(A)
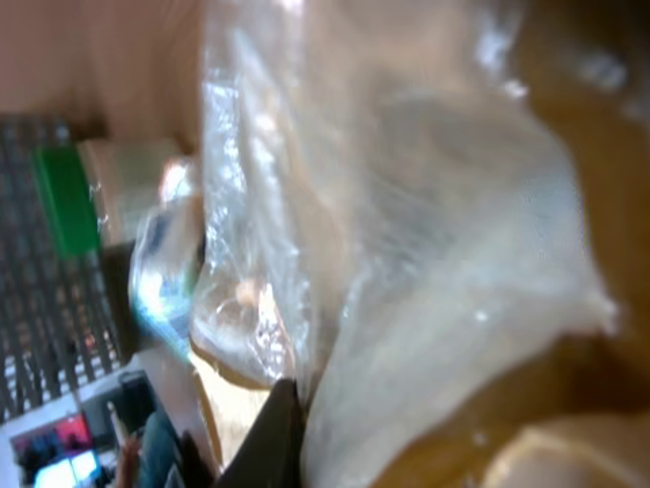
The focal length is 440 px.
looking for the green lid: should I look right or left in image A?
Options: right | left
left
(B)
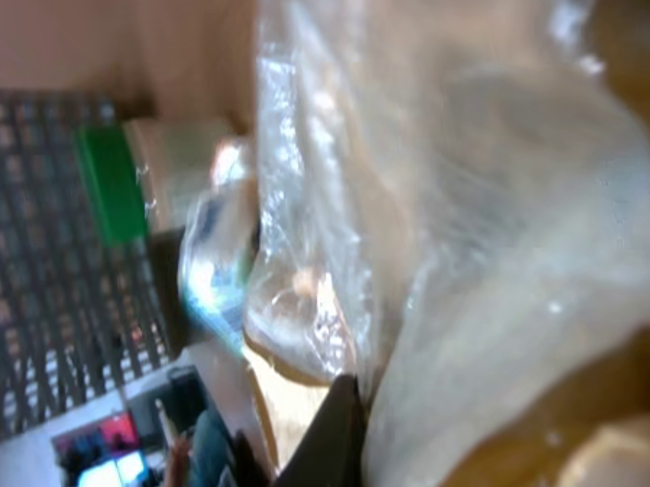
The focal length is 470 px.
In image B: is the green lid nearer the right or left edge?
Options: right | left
left
